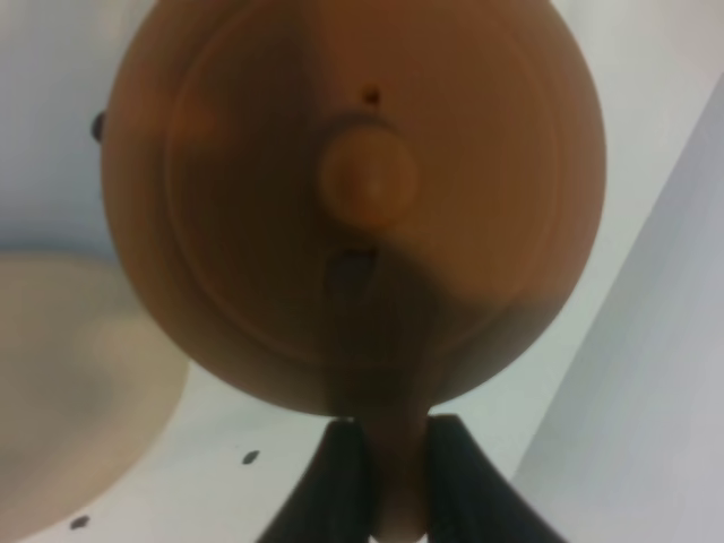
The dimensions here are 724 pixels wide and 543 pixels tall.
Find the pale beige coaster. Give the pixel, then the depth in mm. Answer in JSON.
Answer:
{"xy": [69, 384], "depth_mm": 207}

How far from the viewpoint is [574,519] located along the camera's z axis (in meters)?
0.54

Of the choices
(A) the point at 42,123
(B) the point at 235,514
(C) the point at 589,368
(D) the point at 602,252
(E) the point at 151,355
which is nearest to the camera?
(A) the point at 42,123

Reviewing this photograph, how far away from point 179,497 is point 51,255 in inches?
5.34

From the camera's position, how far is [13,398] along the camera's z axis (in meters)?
0.20

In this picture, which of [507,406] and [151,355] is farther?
[507,406]

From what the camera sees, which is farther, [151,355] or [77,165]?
[151,355]

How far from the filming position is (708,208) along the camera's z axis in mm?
442

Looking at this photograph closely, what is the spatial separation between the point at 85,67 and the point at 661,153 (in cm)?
31.1

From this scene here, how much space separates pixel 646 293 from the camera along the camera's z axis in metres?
0.47

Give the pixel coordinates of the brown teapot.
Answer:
[355,194]

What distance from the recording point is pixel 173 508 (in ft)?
0.92

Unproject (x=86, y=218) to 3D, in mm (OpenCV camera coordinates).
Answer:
(-74, -14, 184)

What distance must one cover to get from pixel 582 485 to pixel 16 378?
450mm

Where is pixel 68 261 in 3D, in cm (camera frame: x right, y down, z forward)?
(-7.9, -0.3, 18.5)

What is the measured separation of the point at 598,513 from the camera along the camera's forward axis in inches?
20.74

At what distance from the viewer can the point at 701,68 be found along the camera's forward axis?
1.156 ft

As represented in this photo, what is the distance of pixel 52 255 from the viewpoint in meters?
0.18
